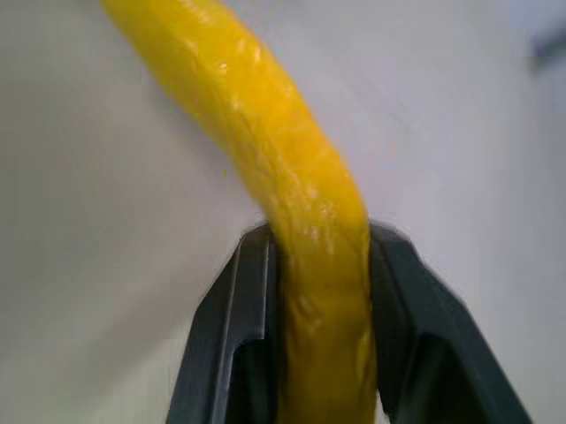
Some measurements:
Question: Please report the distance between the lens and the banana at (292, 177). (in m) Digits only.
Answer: 0.074

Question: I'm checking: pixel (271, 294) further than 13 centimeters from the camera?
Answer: No

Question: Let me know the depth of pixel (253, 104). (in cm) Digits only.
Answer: 7.8

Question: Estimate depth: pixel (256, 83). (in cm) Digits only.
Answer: 7.9

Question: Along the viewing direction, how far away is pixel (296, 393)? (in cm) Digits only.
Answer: 6.5

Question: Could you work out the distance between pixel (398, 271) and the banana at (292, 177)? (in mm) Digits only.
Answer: 28

